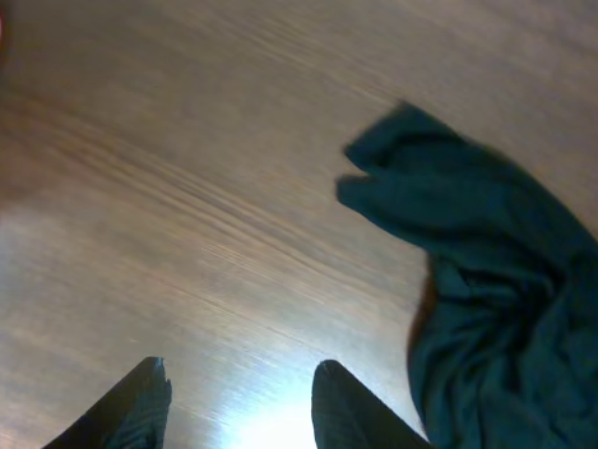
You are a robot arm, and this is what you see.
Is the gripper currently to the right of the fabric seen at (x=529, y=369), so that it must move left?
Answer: no
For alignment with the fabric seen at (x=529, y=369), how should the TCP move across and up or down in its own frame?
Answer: 0.268 m to the right, 0.204 m down.
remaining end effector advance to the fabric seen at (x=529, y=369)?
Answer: About 0.222 m.
